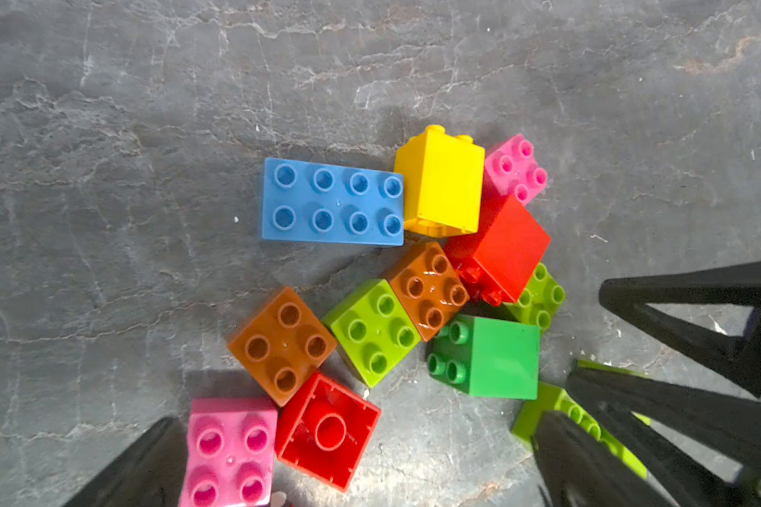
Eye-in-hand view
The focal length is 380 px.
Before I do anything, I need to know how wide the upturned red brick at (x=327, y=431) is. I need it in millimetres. 36 mm.
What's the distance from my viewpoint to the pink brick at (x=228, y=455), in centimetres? 13.9 cm.
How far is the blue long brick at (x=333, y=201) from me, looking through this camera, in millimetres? 163 mm.
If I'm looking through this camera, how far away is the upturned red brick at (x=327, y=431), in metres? 0.152 m.
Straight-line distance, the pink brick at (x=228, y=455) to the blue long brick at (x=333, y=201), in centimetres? 9.8 cm.
